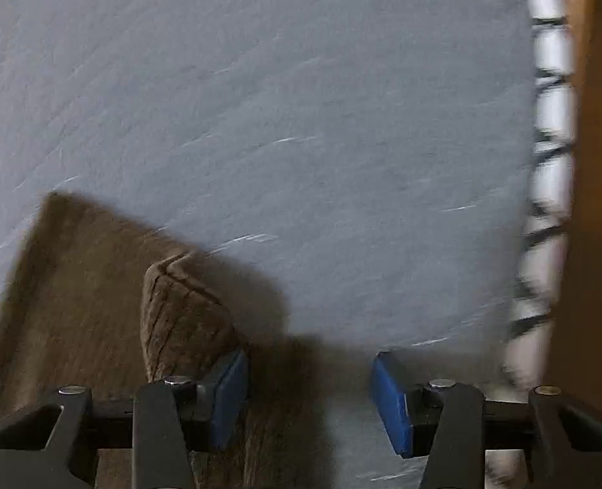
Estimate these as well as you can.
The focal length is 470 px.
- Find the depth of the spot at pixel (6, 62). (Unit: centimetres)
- 39.3 cm
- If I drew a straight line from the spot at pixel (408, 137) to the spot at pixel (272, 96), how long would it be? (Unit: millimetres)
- 72 mm
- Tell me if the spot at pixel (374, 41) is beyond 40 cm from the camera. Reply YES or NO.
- NO
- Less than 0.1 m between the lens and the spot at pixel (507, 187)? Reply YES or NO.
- NO
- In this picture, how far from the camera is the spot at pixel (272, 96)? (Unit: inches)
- 8.7 in
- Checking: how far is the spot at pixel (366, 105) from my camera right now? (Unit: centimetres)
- 19.8 cm
